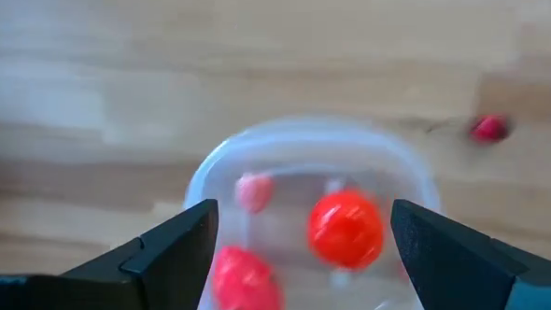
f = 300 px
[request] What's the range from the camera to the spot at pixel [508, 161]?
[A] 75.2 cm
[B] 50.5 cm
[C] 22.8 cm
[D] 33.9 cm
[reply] C
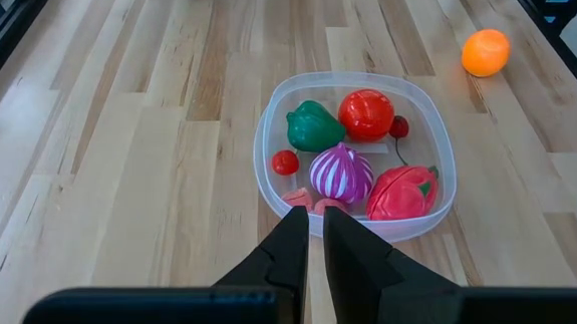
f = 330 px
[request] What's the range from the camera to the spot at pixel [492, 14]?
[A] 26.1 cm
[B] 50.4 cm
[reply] B
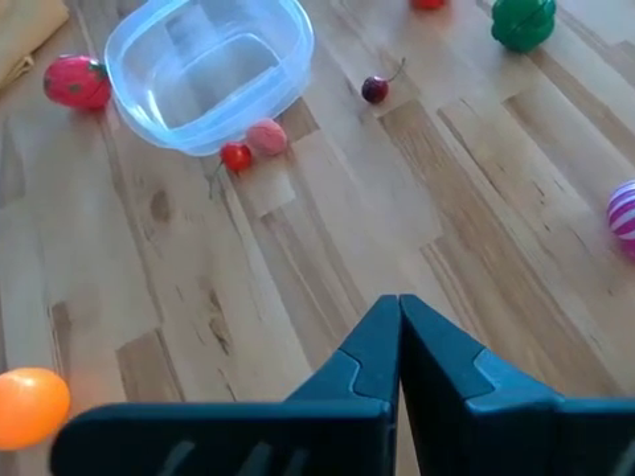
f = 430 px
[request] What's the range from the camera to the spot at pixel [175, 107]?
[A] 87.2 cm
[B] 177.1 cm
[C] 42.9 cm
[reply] C
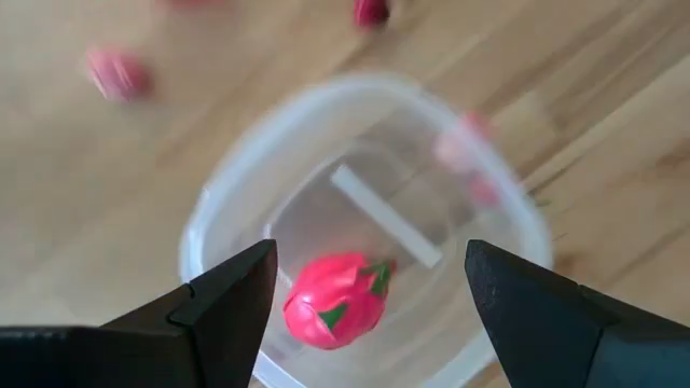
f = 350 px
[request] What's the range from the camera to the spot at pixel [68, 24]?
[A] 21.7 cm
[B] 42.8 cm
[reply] A
